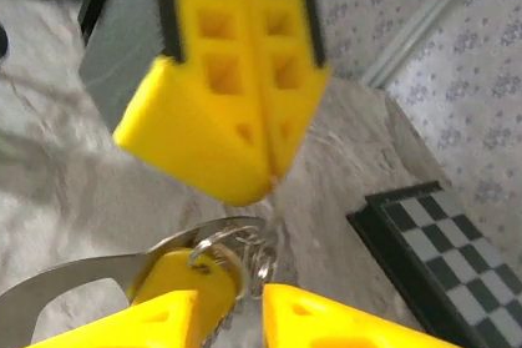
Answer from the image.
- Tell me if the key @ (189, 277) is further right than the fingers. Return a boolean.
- false
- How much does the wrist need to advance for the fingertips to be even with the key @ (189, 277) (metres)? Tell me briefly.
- 0.025 meters along the approach axis.
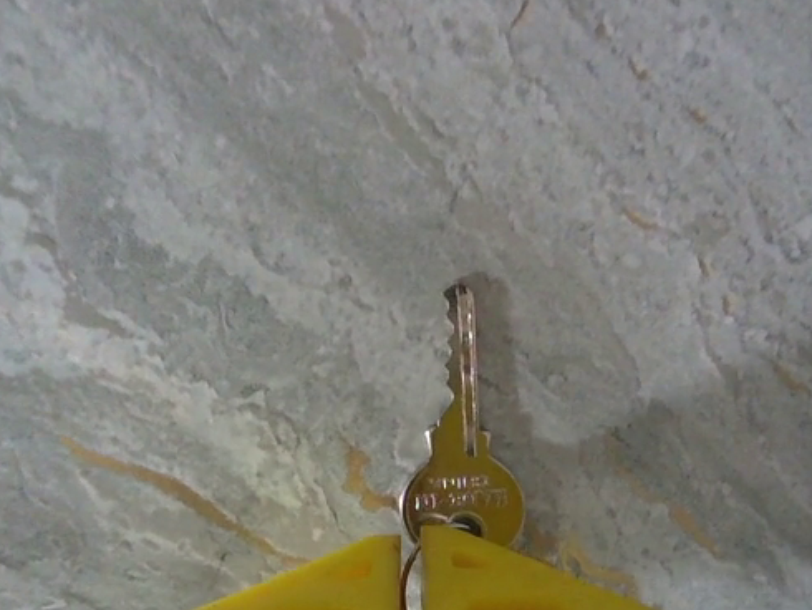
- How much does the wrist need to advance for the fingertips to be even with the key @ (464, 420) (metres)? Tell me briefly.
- 0.011 meters along the approach axis.
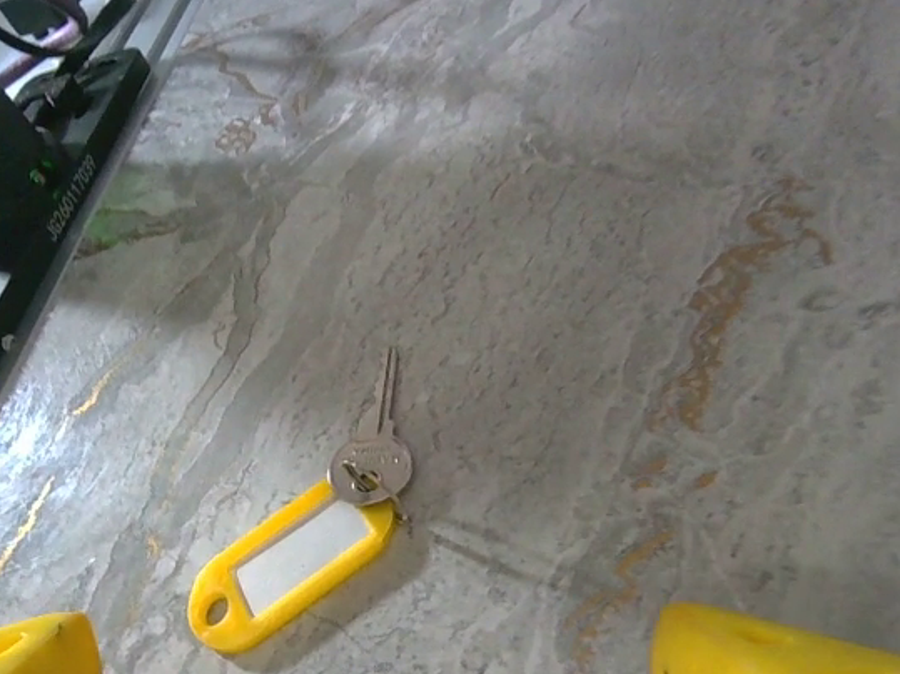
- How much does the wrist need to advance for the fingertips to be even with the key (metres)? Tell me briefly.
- 0.054 meters along the approach axis.
